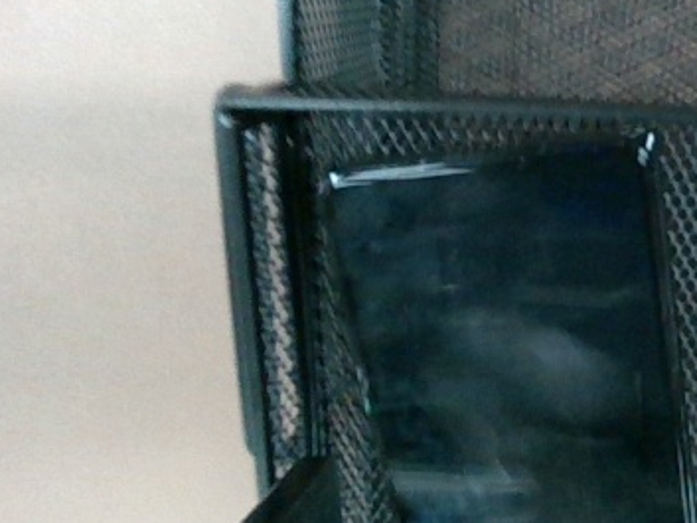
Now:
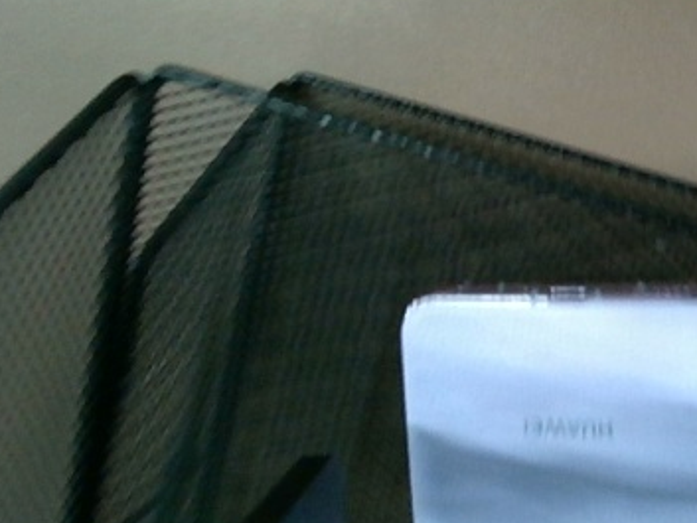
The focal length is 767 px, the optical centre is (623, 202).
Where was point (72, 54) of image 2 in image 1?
out of view
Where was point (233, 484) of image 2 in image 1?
[452, 70]
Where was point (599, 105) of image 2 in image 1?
out of view
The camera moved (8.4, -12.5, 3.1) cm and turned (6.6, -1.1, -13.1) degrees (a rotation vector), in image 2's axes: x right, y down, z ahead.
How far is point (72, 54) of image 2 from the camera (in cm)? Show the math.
Match in image 1: out of view, so can't triangulate
Depth ~ 24.1 cm
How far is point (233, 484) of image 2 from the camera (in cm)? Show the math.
Match in image 1: (452, 70)
Lens distortion: small
Corrected for the turn = (452, 70) rotated by (-6.6, 1.1, 13.1) degrees = (494, 126)
Shift in y = 126 - 484 = -358 px
Pixels from centre = 126 - 202 = -76 px
Depth = (focal length * move down - pixels from centre * move ahead) / shift = (767 * (-12.5) - (-76) * 3.1) / (-358) = (-9587.5 - (-235.6)) / (-358) = -9351.9 / (-358) = 26.1 cm
